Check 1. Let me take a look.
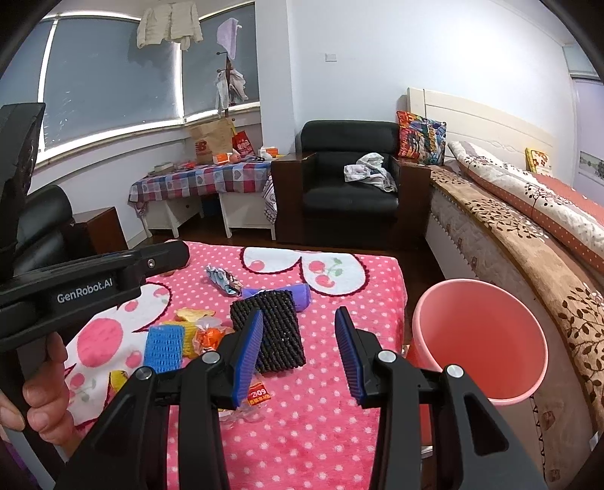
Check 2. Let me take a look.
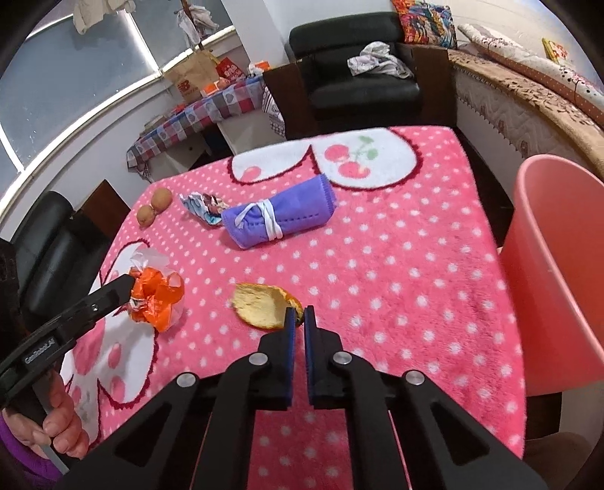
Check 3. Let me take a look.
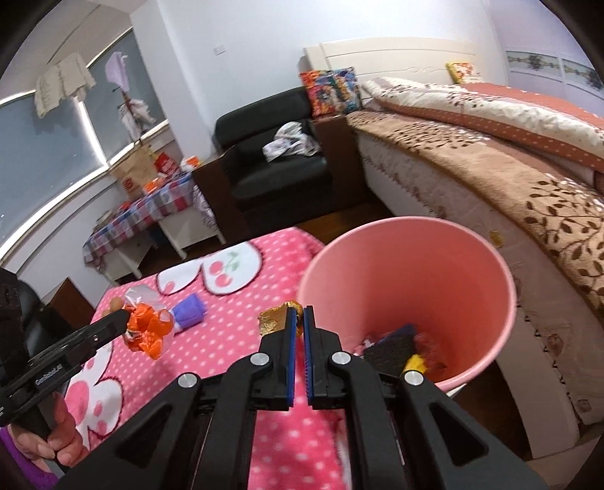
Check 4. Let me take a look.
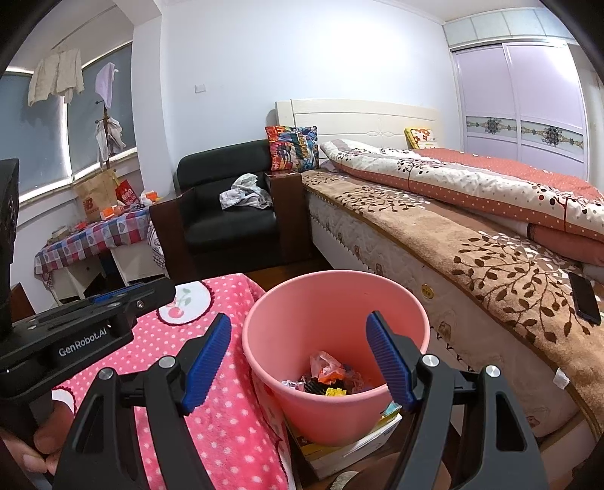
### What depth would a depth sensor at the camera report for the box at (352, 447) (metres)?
0.32 metres

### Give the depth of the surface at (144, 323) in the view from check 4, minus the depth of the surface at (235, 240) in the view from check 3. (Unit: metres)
-1.09 metres

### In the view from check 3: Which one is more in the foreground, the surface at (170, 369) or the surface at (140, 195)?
the surface at (170, 369)

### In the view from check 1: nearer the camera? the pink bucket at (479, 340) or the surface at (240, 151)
the pink bucket at (479, 340)

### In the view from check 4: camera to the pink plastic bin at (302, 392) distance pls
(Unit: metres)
0.18 metres

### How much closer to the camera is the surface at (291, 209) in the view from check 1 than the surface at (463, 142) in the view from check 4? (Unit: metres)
0.81 metres

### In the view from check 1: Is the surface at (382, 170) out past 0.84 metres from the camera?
yes

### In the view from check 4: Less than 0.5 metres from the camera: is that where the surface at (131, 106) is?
no

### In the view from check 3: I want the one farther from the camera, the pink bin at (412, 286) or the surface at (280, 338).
the pink bin at (412, 286)

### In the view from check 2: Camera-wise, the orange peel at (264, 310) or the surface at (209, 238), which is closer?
the orange peel at (264, 310)

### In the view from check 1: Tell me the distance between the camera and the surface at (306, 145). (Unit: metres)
1.63 metres

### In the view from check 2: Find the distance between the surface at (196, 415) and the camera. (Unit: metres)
0.06 metres

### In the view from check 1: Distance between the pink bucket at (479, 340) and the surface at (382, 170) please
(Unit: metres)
1.24 metres

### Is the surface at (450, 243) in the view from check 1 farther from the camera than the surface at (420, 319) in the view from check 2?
yes

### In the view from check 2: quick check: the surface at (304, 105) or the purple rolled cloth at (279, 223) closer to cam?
the purple rolled cloth at (279, 223)

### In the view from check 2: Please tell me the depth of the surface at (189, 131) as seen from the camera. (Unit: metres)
1.20 metres

